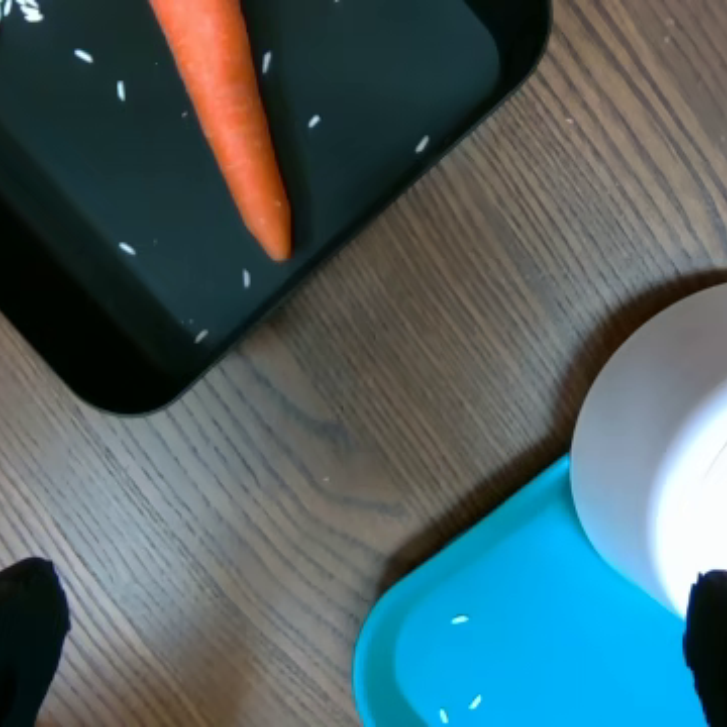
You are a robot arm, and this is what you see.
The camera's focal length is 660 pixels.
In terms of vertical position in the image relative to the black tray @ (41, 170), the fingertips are further down.
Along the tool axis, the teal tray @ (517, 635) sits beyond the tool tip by 4.1 inches.
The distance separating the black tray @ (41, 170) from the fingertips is 8.4 inches.
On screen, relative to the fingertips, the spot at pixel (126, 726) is lower.
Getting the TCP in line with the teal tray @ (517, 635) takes 2.1 inches to the right and 5.0 inches down.
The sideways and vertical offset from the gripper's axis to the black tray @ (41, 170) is 4.8 inches to the left and 1.2 inches up.
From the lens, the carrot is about 8.2 inches away.
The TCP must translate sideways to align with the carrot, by 1.9 inches to the left.
